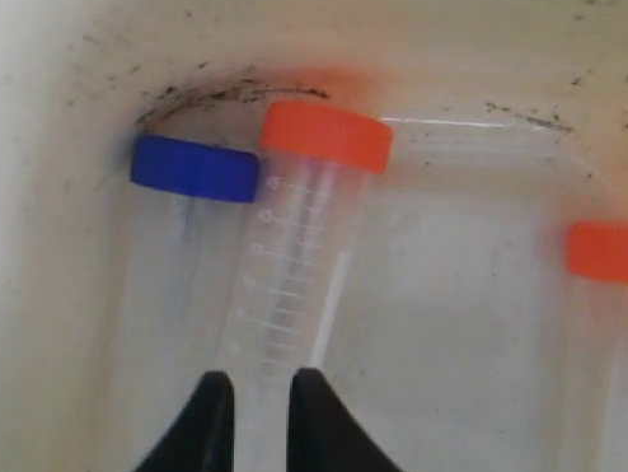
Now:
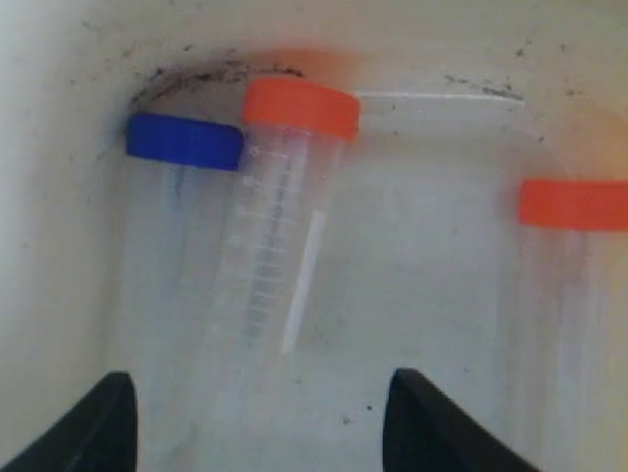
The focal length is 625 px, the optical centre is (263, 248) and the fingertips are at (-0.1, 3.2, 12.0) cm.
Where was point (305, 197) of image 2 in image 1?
[329, 237]
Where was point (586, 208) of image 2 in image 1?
out of view
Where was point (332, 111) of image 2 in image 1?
[364, 142]
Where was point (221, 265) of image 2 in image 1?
[233, 309]
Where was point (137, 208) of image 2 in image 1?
[142, 240]
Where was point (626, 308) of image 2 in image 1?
out of view
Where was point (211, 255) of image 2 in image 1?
[222, 297]
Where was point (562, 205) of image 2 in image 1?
[617, 255]
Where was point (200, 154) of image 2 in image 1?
[212, 183]
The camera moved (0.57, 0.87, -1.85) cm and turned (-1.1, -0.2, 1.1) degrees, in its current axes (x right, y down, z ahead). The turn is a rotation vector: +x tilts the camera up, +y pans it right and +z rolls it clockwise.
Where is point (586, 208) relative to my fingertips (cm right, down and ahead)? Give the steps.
Same point in image 1: out of view, so can't triangulate
Depth ~ 17.0 cm
Right of the camera = (x - centre x) * depth / focal length = (586 - 263) * 17.0 / 625 = 8.8 cm
Down from the camera = (y - centre y) * depth / focal length = (208 - 248) * 17.0 / 625 = -1.1 cm
Offset = (right, down, depth) - fingertips = (8.8, -1.1, 17.0) - (-0.1, 3.2, 12.0) = (8.9, -4.3, 5.0) cm
Between the fingers? no
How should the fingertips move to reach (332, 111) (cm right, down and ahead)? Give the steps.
Same point in image 1: (364, 142)
Lens distortion: small
With the camera's turn undone = (364, 142) rotated by (1.1, 0.2, -1.1) degrees = (364, 128)
Disparity in x = 364 - 332 = 32 px
Pixels from centre = 364 - 263 = 101 px
Depth = (focal length * move right - pixels from centre * move ahead) / disparity = (625 * 0.57 - 101 * (-1.85)) / 32 = (356.25 - (-186.85)) / 32 = 543.1 / 32 = 17.0 cm
Right of the camera = (x - centre x) * depth / focal length = (332 - 263) * 17.0 / 625 = 1.9 cm
Down from the camera = (y - centre y) * depth / focal length = (111 - 248) * 17.0 / 625 = -3.7 cm
Offset = (right, down, depth) - fingertips = (1.9, -3.7, 17.0) - (-0.1, 3.2, 12.0) = (2.0, -6.9, 5.0) cm
Between the fingers? no
